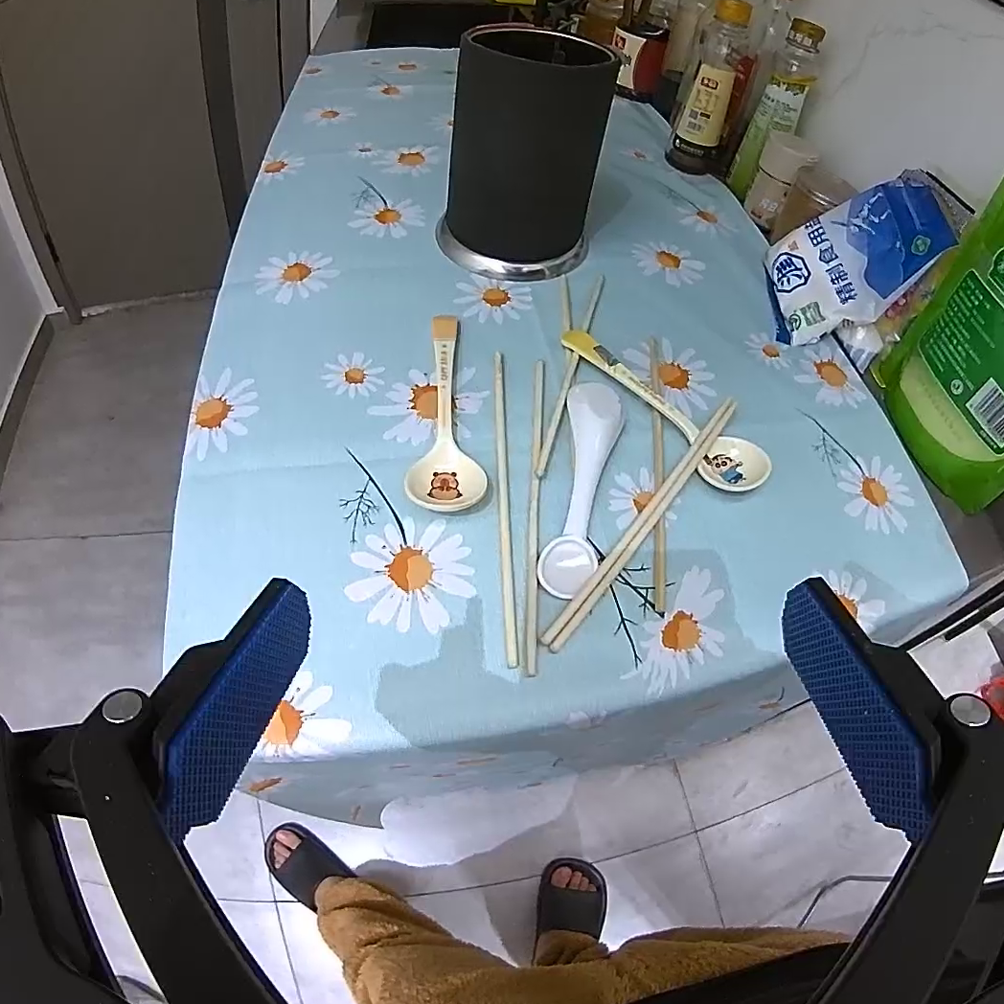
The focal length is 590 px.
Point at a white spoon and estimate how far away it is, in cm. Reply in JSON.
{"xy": [566, 560], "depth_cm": 28.6}
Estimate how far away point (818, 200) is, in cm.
44.0
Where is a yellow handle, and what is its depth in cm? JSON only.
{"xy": [577, 340], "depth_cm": 37.4}
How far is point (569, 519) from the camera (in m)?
0.297
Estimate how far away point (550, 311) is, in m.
0.405
